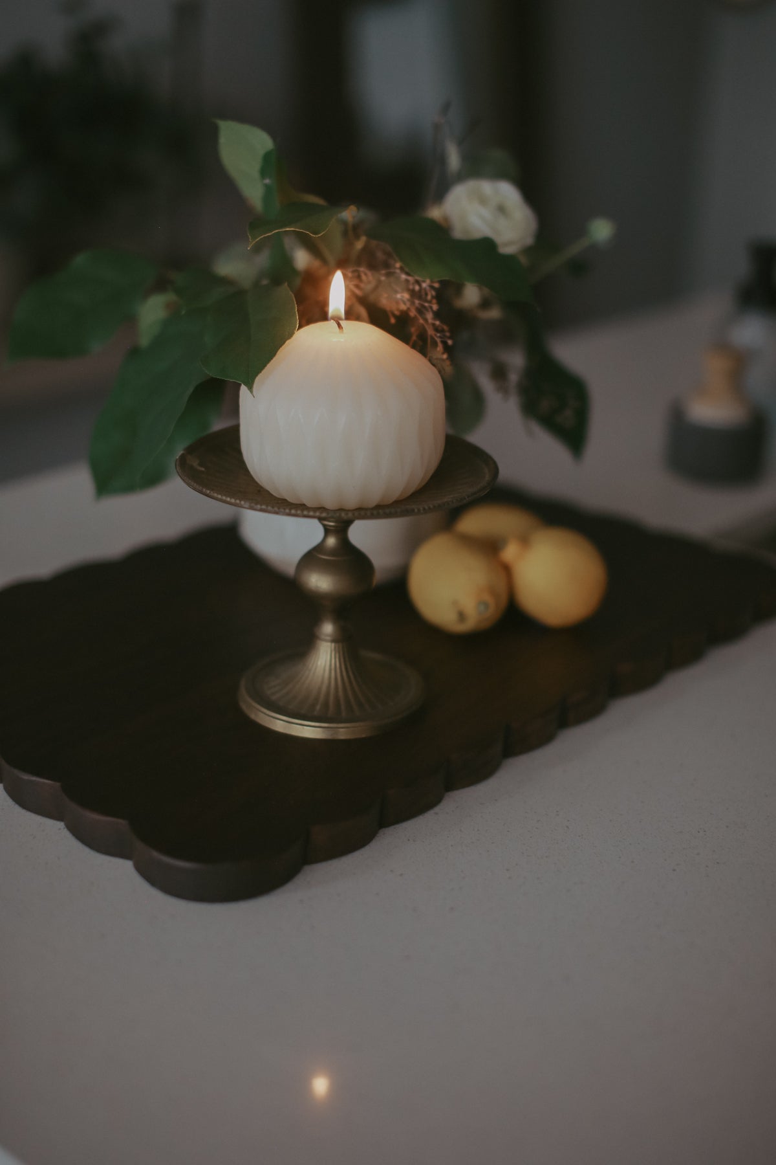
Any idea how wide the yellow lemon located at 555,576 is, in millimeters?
That'd be about 57 mm.
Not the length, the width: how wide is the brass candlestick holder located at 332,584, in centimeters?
roughly 14.0 cm
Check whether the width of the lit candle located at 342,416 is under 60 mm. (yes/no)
No
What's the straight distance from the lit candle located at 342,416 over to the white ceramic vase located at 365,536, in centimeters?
Around 19.0 cm.
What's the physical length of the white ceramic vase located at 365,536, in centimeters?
About 10.9 cm.
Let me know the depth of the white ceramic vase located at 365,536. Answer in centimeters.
The camera is 88.6 cm from the white ceramic vase located at 365,536.
